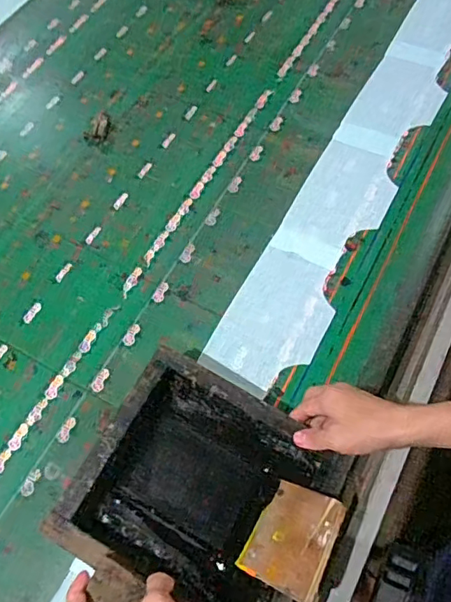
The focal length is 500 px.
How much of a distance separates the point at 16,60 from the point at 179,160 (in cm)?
42.6

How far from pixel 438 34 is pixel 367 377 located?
683 millimetres

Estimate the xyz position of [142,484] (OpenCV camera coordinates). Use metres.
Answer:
(-0.097, 0.215, 0.588)

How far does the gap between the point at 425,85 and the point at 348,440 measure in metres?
0.695

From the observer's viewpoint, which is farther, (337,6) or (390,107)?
(337,6)

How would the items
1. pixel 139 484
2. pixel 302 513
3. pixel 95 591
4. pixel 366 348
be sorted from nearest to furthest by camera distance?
pixel 95 591, pixel 302 513, pixel 139 484, pixel 366 348

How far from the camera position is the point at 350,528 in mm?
586

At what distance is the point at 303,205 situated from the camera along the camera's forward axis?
0.790 m

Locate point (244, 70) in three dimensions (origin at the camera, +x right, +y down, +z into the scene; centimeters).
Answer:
(3.5, -42.6, 94.2)

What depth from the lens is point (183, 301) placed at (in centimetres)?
73.1

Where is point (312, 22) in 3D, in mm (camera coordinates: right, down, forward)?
(171, -547, 1002)

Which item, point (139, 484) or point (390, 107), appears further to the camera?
point (390, 107)

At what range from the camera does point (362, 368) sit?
0.685 metres

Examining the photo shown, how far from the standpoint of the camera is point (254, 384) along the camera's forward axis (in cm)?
66.9

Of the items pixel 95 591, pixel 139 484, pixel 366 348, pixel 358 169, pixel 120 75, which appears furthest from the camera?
pixel 120 75

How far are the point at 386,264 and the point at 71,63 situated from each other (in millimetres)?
713

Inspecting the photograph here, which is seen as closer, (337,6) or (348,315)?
(348,315)

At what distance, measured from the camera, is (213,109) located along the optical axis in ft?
2.975

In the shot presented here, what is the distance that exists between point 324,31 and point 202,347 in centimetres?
69.6

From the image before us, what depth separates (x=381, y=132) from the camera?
0.851 m

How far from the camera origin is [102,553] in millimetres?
512

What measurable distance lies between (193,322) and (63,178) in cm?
35.9

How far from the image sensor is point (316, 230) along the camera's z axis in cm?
77.1
